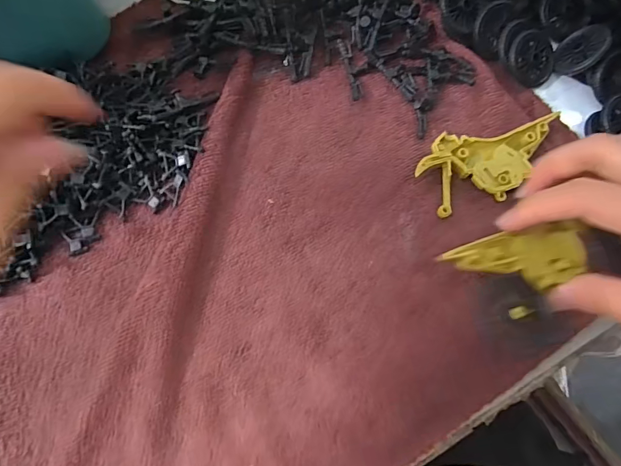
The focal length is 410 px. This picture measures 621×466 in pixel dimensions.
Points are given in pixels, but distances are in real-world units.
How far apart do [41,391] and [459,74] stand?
12.77 inches

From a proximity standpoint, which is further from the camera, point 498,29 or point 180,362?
point 498,29

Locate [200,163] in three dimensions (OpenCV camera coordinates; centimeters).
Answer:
(-6.9, -4.4, 26.2)

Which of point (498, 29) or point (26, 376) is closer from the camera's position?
point (26, 376)

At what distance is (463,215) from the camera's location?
25.7 centimetres

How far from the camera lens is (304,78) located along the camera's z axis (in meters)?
0.286

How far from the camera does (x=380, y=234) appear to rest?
26.0 centimetres

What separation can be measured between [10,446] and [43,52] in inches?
8.99

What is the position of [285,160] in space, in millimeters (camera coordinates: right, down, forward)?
(-16, -49, 273)

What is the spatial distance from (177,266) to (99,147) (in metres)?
0.092

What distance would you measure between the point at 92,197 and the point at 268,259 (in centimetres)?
11.5

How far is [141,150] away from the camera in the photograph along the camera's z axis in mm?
266

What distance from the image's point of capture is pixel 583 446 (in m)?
0.758

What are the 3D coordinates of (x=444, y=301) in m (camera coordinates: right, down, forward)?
(0.080, 0.040, 0.244)

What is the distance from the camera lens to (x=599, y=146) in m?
0.182

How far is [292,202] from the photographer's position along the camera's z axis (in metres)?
0.266

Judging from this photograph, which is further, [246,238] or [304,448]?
[246,238]

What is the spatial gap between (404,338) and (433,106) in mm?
157

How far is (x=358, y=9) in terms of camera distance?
0.935 feet

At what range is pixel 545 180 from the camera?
8.10 inches

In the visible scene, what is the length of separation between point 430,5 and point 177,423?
0.317 meters
